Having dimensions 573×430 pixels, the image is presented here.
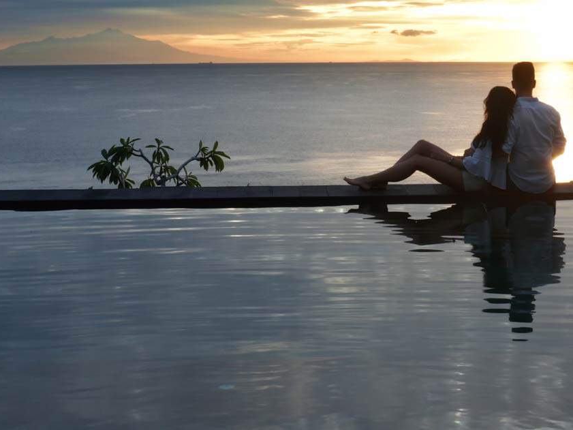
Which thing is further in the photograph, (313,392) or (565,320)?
(565,320)

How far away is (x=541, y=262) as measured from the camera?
6.42 meters

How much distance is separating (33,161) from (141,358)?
45700mm

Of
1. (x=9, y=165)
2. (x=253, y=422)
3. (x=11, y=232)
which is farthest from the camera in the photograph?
(x=9, y=165)

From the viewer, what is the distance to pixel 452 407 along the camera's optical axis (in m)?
3.61

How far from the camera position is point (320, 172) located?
40627 millimetres

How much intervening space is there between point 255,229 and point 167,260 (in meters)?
1.40

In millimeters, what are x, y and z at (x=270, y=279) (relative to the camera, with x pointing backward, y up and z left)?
(-6029, -387, 94)

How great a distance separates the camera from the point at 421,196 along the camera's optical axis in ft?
30.6

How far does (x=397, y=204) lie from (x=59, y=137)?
174 feet

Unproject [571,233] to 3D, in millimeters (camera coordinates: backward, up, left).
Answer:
(-7506, -142, -2186)

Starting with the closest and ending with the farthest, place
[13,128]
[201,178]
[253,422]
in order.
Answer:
[253,422] < [201,178] < [13,128]

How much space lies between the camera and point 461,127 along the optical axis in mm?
64850

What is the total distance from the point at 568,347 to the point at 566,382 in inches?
20.7

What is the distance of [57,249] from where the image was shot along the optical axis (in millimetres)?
7282

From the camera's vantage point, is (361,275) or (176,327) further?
(361,275)

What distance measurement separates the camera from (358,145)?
52.4 metres

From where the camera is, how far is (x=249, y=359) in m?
4.30

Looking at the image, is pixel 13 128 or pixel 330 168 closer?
pixel 330 168

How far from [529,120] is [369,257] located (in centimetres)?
275

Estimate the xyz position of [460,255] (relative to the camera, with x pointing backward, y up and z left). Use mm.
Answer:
(-6688, -273, -1179)

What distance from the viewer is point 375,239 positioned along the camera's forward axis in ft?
24.2

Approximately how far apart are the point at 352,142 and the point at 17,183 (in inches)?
788
